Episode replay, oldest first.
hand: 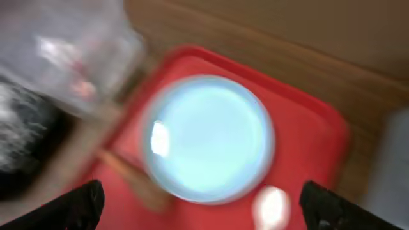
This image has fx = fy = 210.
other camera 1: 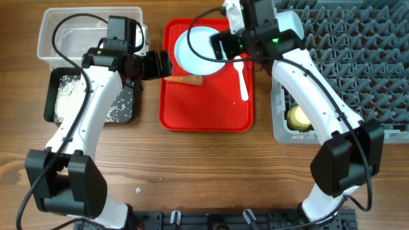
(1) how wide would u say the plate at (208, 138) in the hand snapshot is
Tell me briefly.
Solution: It's about 19.1 centimetres across.
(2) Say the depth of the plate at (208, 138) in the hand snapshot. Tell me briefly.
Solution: Approximately 30.8 centimetres.
